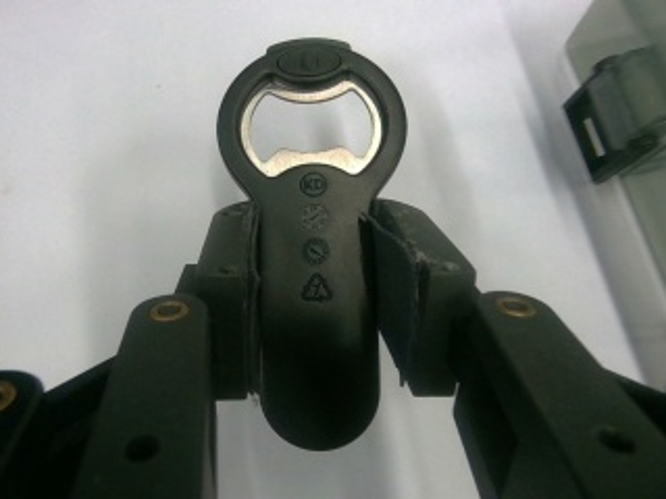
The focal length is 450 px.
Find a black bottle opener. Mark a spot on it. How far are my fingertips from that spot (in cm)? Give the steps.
Where the fingertips would meet: at (318, 275), depth ≈ 11.2 cm
Black bottle opener: at (311, 190), depth ≈ 9.0 cm
Forward = object depth − fingertip depth = 9.0 − 11.2 = -2.2 cm
Right of the fingertips ≈ -0.3 cm
Down from the fingertips ≈ -1.8 cm
Straight-line distance = √(forward² + right² + down²) = √((-2.2)² + (-0.3)² + (-1.8)²) = 2.9 cm
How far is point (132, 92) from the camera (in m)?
0.168
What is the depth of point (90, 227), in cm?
15.5
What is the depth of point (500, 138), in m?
0.144
